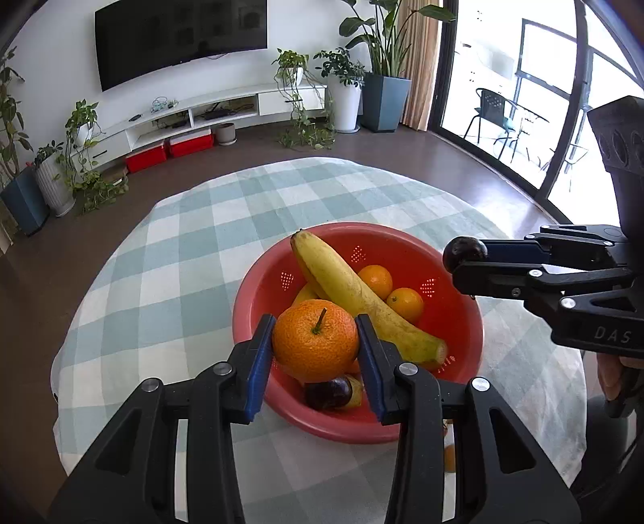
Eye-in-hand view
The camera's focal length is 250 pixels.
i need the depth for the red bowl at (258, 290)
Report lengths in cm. 19.9
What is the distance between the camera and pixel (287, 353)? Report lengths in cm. 10.7
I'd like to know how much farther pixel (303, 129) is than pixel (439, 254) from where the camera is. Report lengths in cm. 146.1
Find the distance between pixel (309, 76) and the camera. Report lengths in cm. 157.8
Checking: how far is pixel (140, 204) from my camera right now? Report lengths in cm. 121.0
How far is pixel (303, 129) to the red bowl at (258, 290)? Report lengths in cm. 178.0
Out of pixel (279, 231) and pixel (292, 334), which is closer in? pixel (292, 334)
